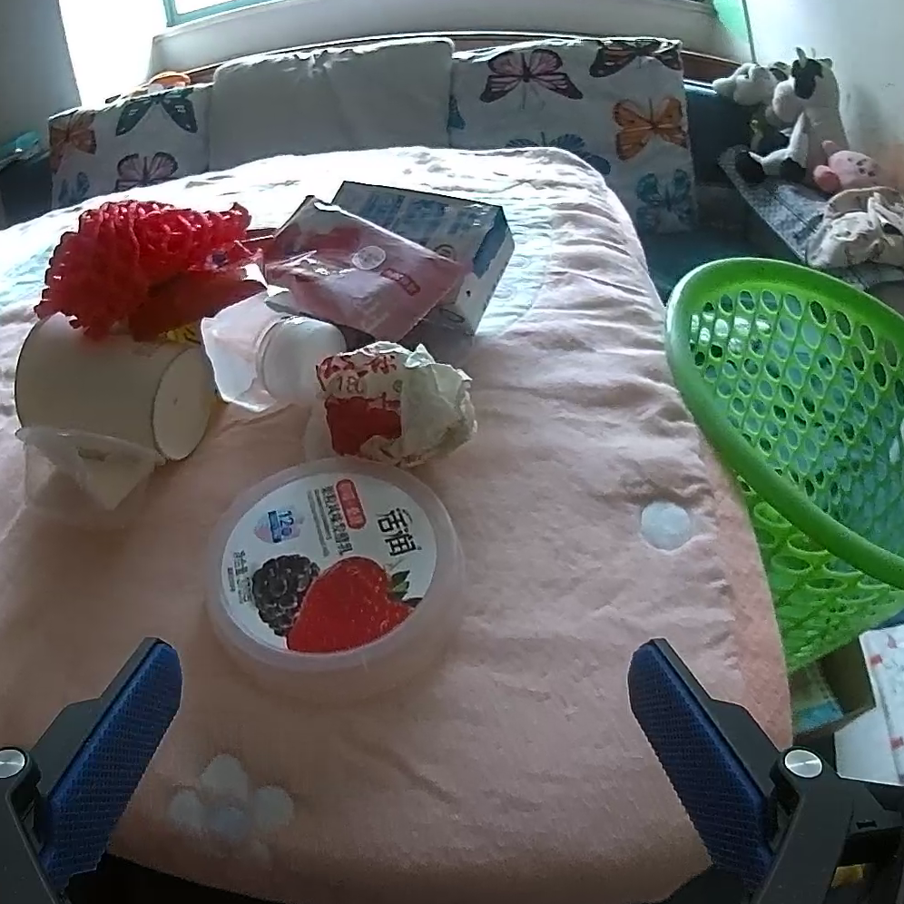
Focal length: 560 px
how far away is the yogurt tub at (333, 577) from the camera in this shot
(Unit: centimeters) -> 17.8 centimeters
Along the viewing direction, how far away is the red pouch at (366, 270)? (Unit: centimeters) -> 25.8 centimeters
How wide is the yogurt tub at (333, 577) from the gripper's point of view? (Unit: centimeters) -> 8.6 centimeters
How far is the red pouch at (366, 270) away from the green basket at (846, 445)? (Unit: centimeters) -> 40.4 centimeters
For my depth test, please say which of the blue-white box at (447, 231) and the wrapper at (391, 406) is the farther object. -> the blue-white box
